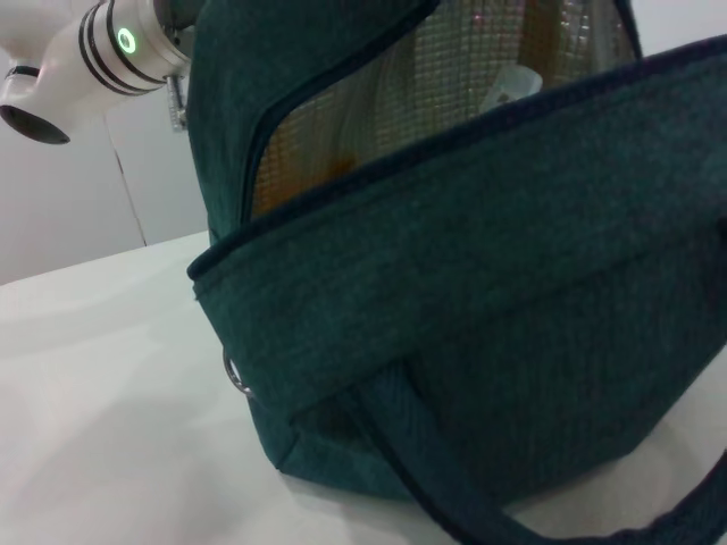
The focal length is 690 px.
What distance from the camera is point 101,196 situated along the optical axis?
126.1cm

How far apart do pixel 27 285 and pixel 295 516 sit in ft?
1.458

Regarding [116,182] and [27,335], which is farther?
[116,182]

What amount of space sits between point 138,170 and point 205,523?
105.5 cm

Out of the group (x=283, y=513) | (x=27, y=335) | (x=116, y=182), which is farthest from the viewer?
(x=116, y=182)

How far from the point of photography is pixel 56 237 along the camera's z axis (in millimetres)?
1279

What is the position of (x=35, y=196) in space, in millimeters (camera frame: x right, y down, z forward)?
(-598, -139, 1239)

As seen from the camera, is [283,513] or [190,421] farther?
[190,421]

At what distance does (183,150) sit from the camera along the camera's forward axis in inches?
49.84

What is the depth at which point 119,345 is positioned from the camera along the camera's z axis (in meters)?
0.494

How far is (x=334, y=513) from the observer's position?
0.302 m

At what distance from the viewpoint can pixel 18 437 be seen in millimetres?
399

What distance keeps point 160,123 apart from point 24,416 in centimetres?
90.0

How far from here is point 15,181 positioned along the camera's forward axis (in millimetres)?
1216

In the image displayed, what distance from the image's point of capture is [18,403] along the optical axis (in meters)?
0.438

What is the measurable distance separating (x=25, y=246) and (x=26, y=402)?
0.940 metres

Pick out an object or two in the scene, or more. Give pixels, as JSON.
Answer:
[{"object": "bag", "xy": [511, 285]}]

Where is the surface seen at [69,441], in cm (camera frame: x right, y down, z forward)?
(-16.8, 9.3, 38.7)
